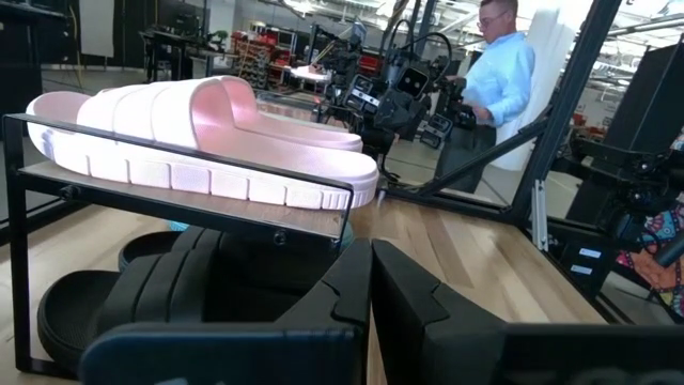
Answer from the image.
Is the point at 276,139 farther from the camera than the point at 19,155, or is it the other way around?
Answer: point at 276,139
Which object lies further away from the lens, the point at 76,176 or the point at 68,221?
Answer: point at 68,221
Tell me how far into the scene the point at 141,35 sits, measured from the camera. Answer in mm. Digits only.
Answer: 4600
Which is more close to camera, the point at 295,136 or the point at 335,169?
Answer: point at 335,169
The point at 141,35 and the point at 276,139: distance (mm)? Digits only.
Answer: 5488
